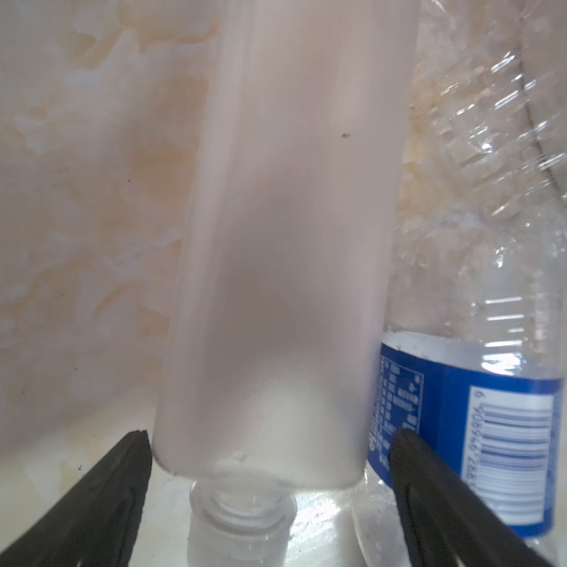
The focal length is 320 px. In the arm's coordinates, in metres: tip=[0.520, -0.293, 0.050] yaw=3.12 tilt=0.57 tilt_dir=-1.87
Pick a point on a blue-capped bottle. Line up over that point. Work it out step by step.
Blue-capped bottle: at (471, 376)
Where the gripper would land: (248, 410)
Offset right in the image ≈ 0.058 m
Offset up in the image ≈ 0.021 m
Image right, in the arm's axes = (cos(yaw), sin(yaw)) = (cos(3.12), sin(3.12)) = (-1.000, 0.022)
Image up, in the arm's axes = (-sin(yaw), cos(yaw)) = (-0.022, -1.000)
Move = offset right · image right + offset up · image up = 0.058 · (-1.000, 0.022) + 0.021 · (-0.022, -1.000) = (-0.058, -0.020) m
Goal = tip + move = (0.520, -0.293) + (-0.058, -0.020) = (0.462, -0.313) m
Distance to move = √((-0.058)² + (-0.020)²) = 0.061 m
Lined up before the move (within 0.02 m)? 0.061 ≥ 0.02, so no
